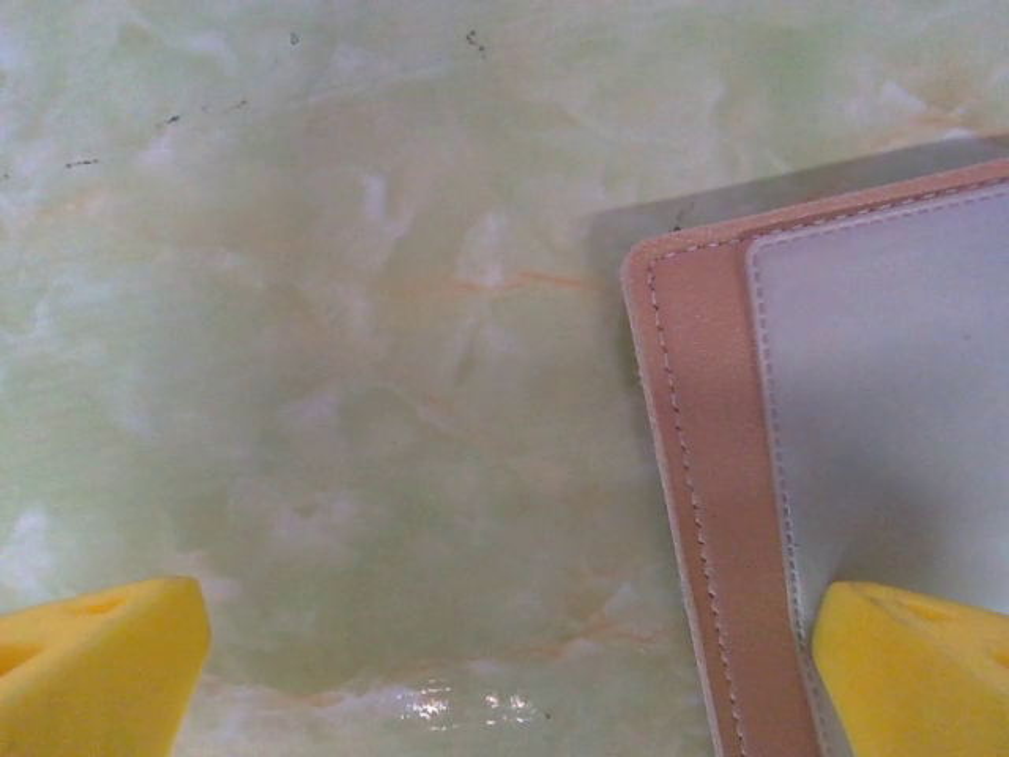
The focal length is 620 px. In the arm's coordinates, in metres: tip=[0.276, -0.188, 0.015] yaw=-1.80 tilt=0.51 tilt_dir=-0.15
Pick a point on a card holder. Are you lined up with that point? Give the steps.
Card holder: at (822, 346)
Where the gripper would land: (512, 564)
Error right in the picture ≈ 0.045 m
Error up in the picture ≈ 0.035 m
Picture right, in the arm's axes = (cos(yaw), sin(yaw)) = (cos(-1.80), sin(-1.80)) = (-0.227, -0.974)
Picture up, in the arm's axes = (-sin(yaw), cos(yaw)) = (0.974, -0.227)
Move = error right × picture right + error up × picture up = 0.045 × (-0.227, -0.974) + 0.035 × (0.974, -0.227) = (0.024, -0.052) m
Target = tip + move = (0.276, -0.188) + (0.024, -0.052) = (0.300, -0.240) m
Length of the move = √(0.024² + (-0.052)²) = 0.057 m
Lined up (within 0.02 m)? 0.057 ≥ 0.02, so no
